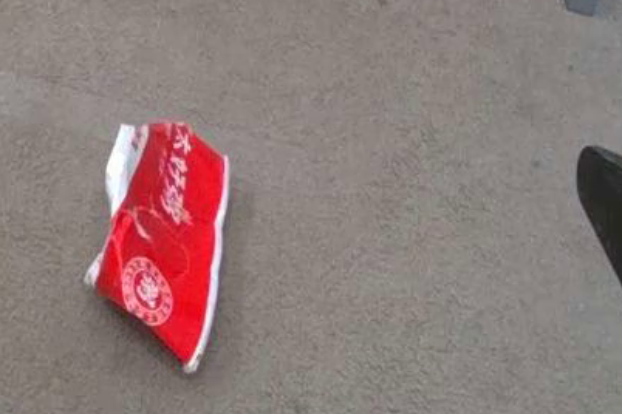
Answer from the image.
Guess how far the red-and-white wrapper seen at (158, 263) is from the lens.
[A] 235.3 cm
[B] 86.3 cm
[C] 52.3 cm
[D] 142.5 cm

C

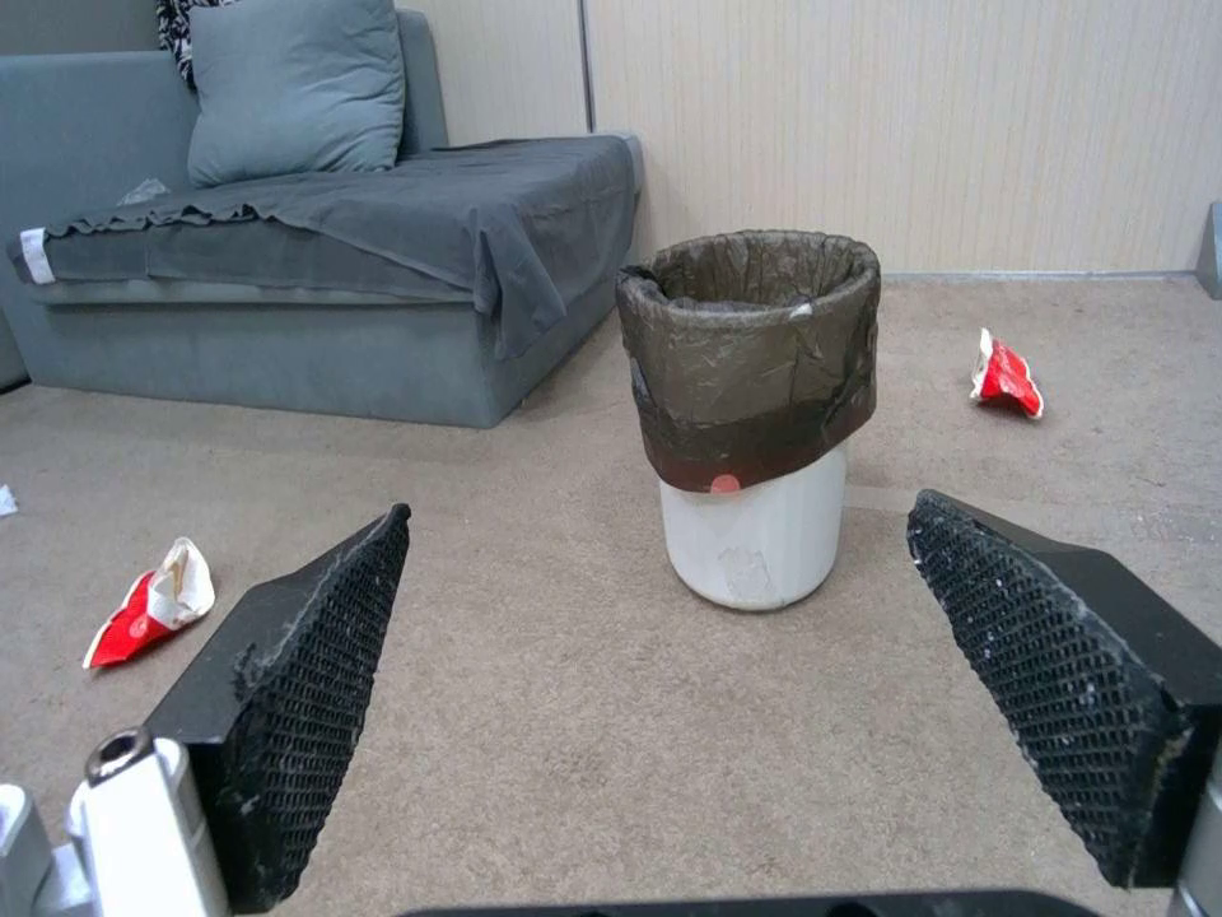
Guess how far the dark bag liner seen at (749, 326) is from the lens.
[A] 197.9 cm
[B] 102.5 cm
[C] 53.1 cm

C

